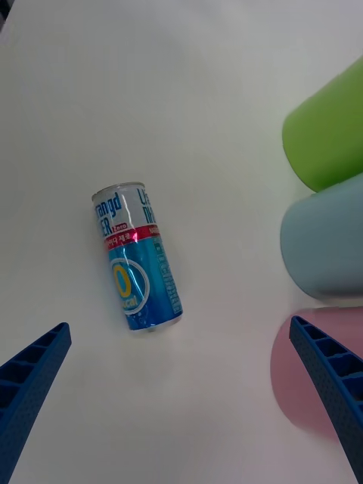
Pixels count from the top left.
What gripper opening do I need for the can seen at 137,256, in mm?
My estimate is 50 millimeters.
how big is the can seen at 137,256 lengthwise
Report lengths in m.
0.129 meters or so.
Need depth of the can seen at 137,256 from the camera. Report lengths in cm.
Maybe 25.9 centimeters.
